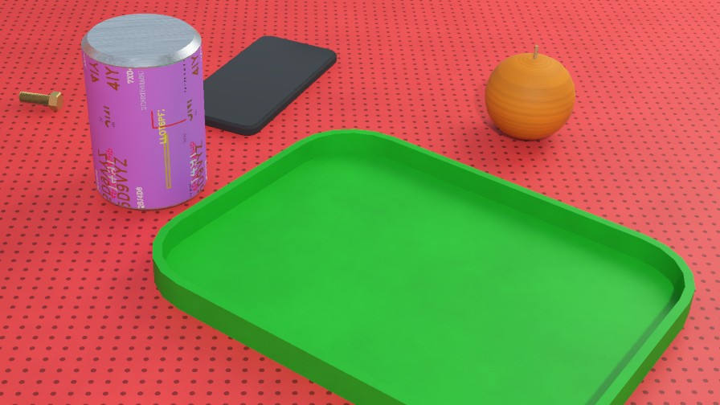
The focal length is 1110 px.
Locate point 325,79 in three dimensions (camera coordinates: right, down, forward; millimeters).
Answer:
(-28, -99, 891)

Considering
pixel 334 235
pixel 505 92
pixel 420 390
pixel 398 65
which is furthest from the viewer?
pixel 398 65

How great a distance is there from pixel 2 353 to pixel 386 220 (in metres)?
0.252

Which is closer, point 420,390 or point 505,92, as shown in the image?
point 420,390

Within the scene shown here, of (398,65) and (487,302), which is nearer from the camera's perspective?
(487,302)

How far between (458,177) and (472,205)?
2.6 centimetres

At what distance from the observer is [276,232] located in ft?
2.303

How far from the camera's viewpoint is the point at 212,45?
0.935 metres

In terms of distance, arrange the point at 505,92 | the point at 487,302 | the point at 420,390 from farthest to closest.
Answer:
the point at 505,92
the point at 487,302
the point at 420,390

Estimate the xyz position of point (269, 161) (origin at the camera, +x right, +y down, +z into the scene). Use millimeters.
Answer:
(-61, -27, 744)

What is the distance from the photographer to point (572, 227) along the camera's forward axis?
2.341ft

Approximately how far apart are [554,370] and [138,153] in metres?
0.288

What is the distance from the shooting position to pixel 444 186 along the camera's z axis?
75.7cm

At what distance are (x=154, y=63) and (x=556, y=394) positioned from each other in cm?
30.4

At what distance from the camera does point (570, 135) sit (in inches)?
32.66

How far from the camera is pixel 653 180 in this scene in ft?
2.559

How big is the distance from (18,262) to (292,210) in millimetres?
175

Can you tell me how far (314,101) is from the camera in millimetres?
858

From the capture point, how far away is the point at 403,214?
0.726 metres

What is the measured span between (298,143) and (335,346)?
0.198m

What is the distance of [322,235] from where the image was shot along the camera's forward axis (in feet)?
2.300

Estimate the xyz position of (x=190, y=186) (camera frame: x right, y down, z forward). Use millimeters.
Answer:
(-111, -10, 724)

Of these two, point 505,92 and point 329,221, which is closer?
point 329,221
